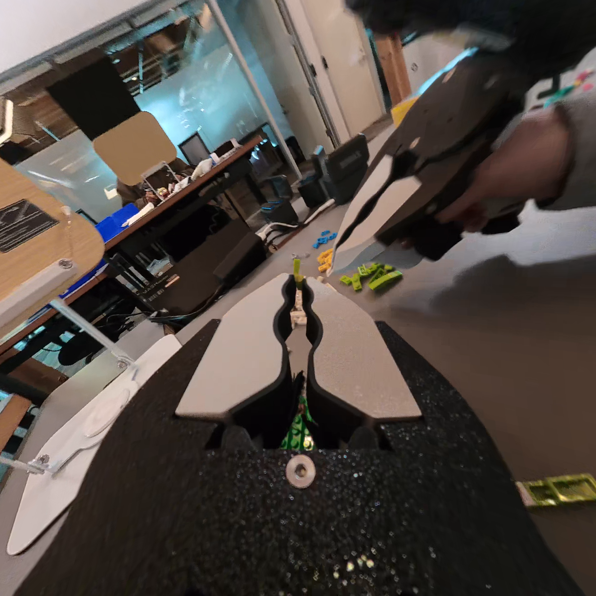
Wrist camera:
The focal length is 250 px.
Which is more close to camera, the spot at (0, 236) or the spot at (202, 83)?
spot at (0, 236)

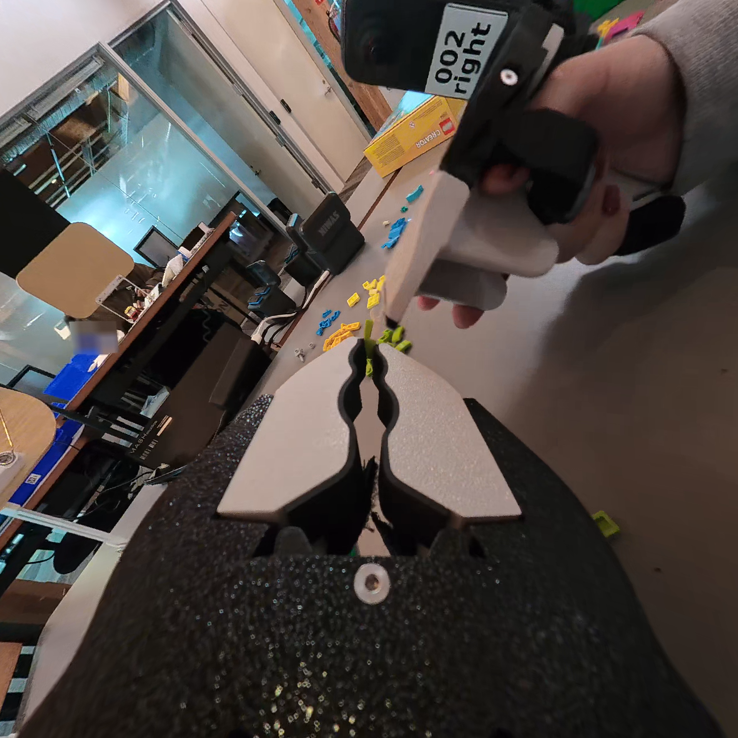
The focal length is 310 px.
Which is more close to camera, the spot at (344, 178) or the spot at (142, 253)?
spot at (142, 253)

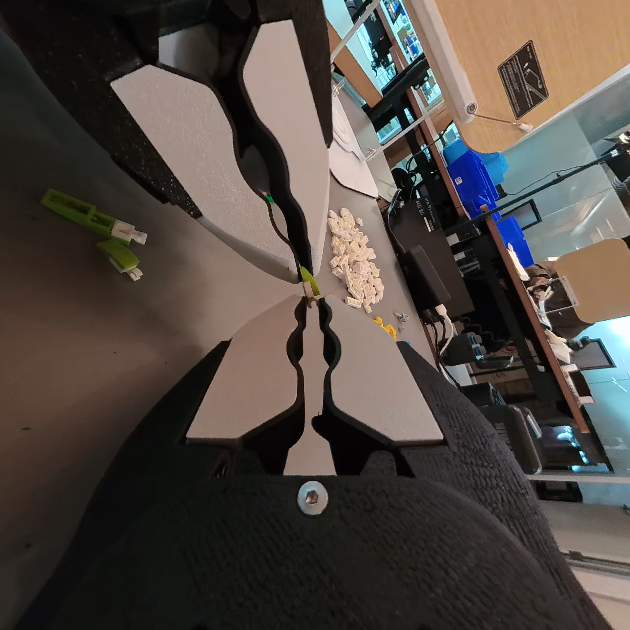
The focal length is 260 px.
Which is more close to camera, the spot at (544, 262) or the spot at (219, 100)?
spot at (219, 100)

